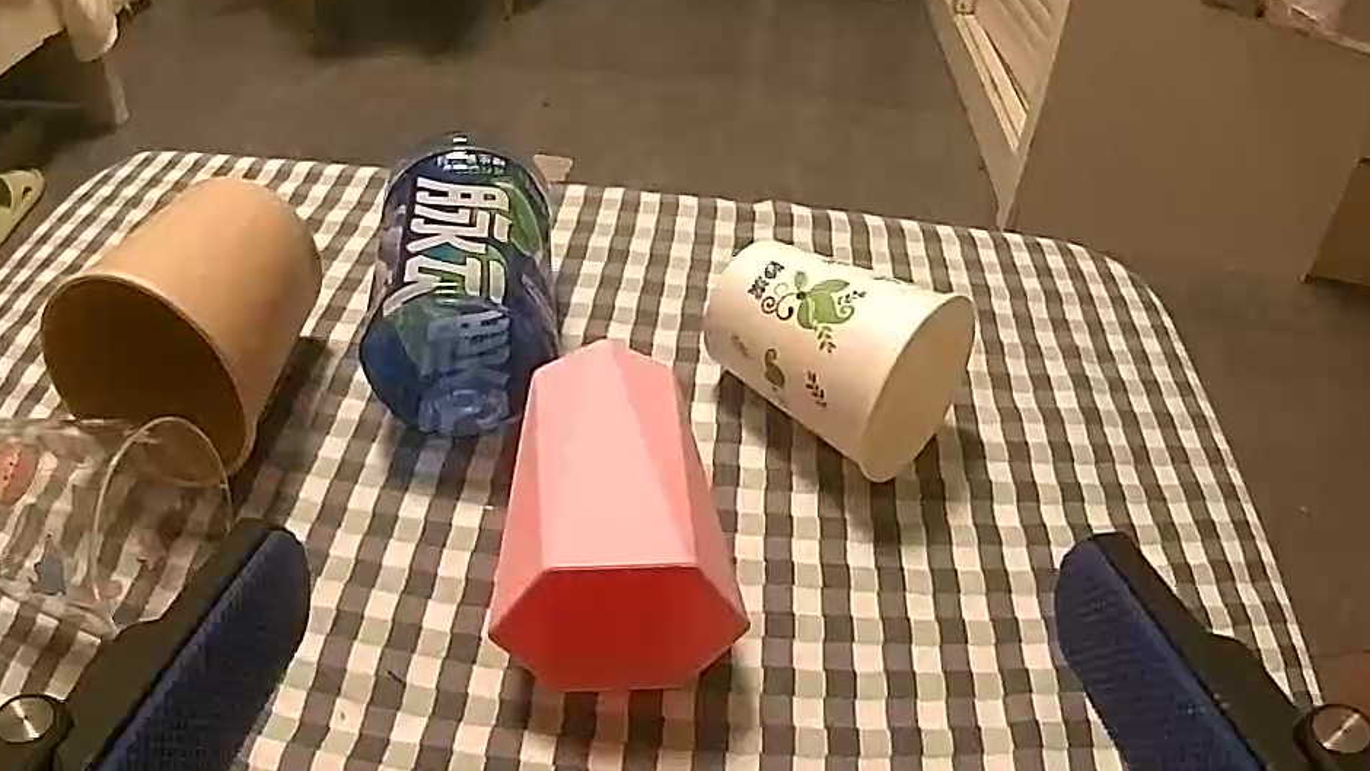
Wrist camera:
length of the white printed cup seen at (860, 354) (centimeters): 9.5
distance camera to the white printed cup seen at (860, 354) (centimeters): 28.3
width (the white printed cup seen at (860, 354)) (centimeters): 5.7
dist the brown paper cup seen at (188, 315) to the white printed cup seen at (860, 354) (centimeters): 21.1
